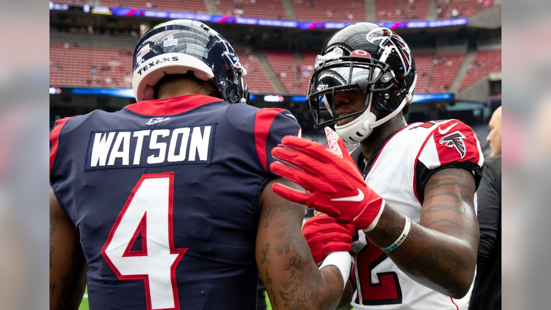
Before the grasp: does the red football glove at pixel (325, 182) fit within a 30 centimetres grip aperture? Yes or no?
=> yes
In the actual world, the wristband with one text at pixel (400, 237) is how far from the navy blue football helmet at pixel (186, 58)? Round it. Write numbers in words.
=> fifty-seven centimetres
Estimate the wristband with one text at pixel (400, 237)'s real width, not how big it looks in the image. Round it. Write numbers in words.
=> one centimetre
